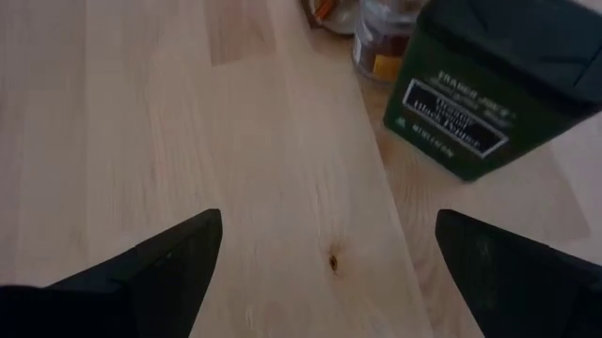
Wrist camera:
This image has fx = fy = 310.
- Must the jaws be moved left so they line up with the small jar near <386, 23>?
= No.
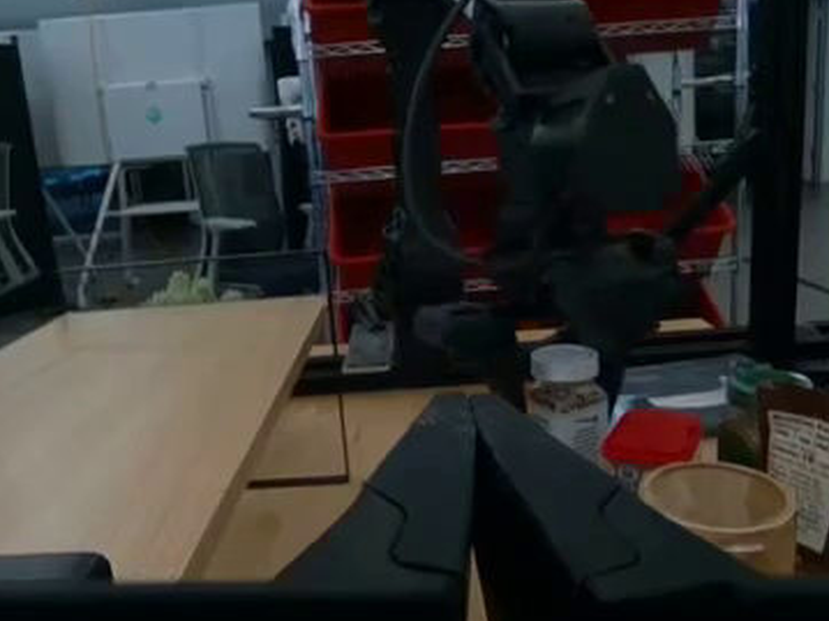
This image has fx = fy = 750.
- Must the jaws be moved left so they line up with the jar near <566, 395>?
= No.
